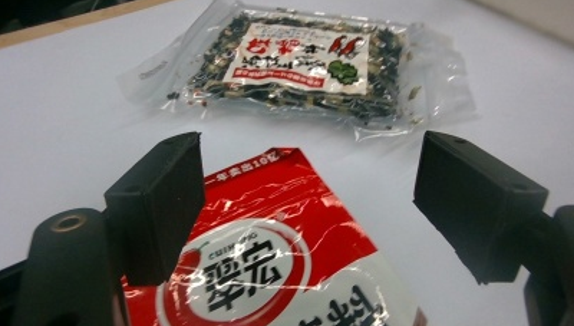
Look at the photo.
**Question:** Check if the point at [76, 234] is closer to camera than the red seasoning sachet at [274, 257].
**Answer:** Yep

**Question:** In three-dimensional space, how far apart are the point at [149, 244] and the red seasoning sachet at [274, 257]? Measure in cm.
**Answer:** ~11.2 centimetres

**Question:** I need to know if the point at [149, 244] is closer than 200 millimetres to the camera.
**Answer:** Yep

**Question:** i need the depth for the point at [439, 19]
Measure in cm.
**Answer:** ~35.5 centimetres

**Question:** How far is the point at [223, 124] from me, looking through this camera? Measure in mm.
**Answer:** ~251 millimetres

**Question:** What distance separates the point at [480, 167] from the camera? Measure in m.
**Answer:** ~0.081 metres

